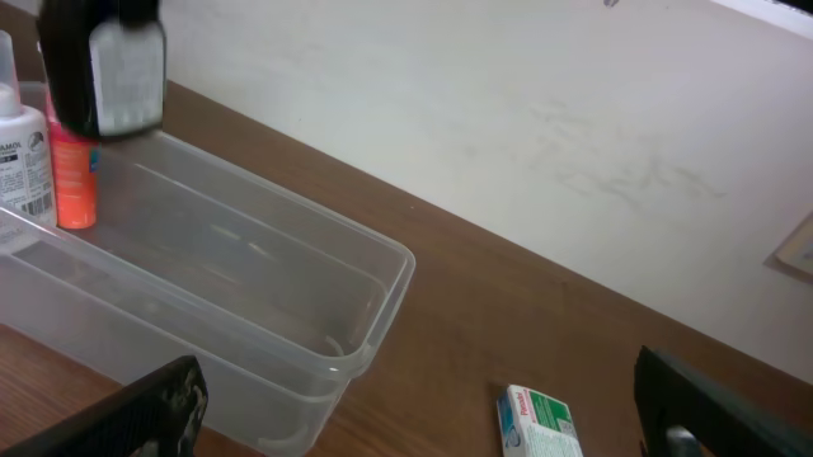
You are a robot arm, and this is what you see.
Figure out the three-component gripper-frame offset to the dark bottle located at (103, 37). I need it in meters. -> Left by 0.136 m; up by 0.073 m; forward by 0.130 m.
Estimate the camera's range to the white bottle located at (27, 177). I need it in meters. -> ~0.274 m.
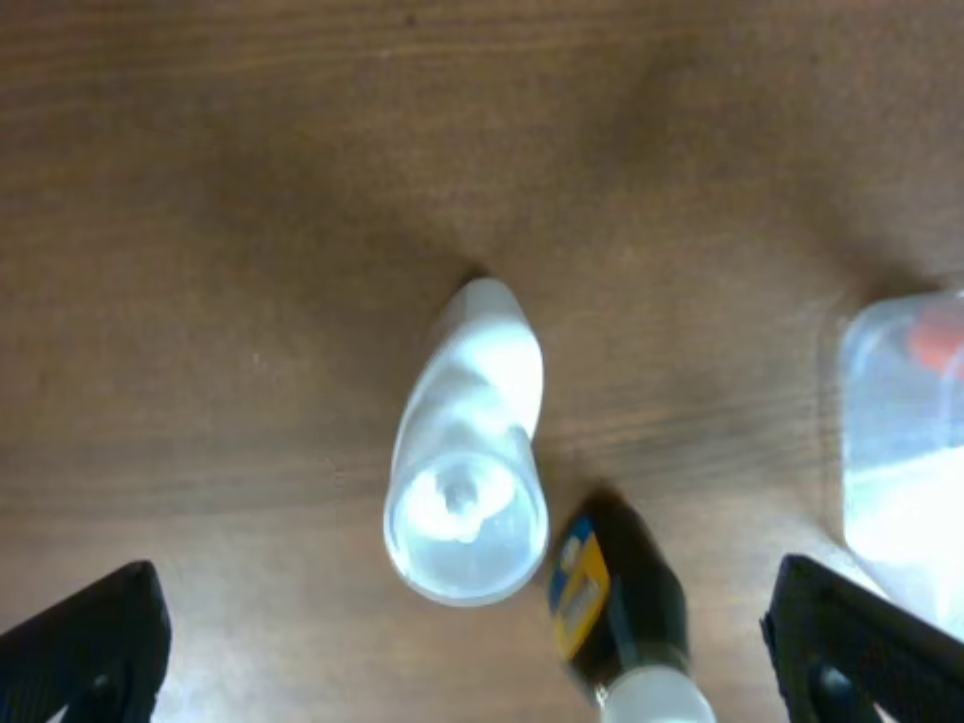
Estimate the camera's range to the white bottle located at (464, 515). I need it in meters. -> ~0.115 m.
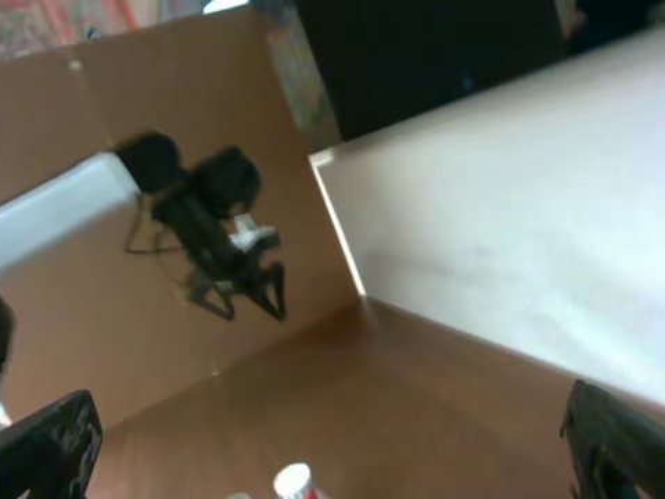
Estimate the camera's range to the white cap located at (297, 478). I need it in meters. -> ~0.400 m.
